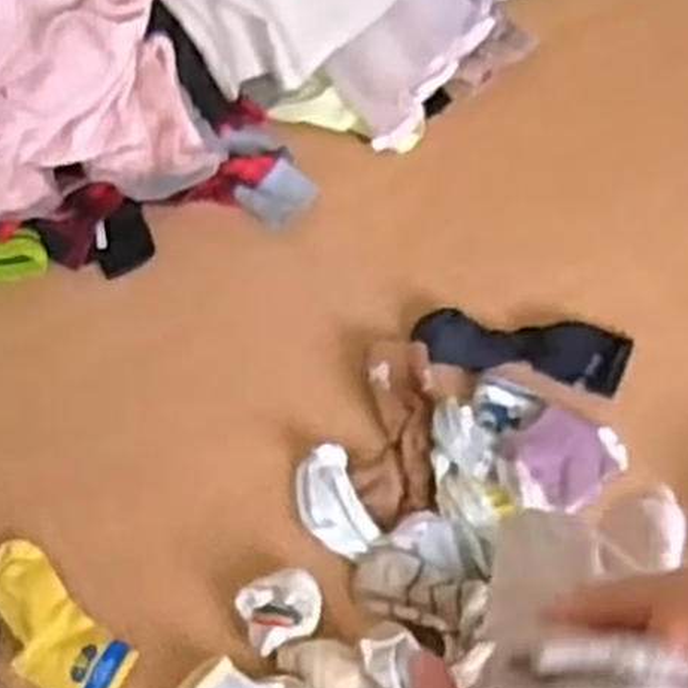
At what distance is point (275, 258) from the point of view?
1033 millimetres

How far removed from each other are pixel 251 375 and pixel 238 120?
24.7 centimetres

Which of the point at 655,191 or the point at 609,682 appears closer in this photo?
the point at 609,682

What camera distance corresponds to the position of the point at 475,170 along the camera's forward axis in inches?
42.74

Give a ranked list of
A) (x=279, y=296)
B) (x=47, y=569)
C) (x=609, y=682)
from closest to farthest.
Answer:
(x=609, y=682), (x=47, y=569), (x=279, y=296)

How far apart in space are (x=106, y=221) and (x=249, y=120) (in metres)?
0.17

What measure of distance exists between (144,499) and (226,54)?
41.0 cm

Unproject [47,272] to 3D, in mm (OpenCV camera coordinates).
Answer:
(-270, -65, 1026)

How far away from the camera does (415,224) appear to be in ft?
3.47

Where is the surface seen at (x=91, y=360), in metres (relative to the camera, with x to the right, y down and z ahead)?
(-0.225, 0.014, 1.004)

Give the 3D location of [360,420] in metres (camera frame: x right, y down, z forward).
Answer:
(0.014, 0.065, 0.971)

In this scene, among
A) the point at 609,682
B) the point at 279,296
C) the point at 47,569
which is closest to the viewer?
the point at 609,682

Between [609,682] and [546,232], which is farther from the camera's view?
[546,232]

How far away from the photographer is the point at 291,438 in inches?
38.02

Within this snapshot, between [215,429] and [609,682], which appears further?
[215,429]

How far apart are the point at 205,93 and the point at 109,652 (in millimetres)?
505

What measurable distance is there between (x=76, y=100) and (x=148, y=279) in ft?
0.57

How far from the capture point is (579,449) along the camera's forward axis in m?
0.93

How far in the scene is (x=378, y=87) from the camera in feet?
3.54

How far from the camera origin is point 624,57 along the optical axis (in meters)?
1.15

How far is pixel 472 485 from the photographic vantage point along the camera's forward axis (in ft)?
2.96

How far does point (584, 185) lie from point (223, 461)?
0.42 m

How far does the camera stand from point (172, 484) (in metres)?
0.95
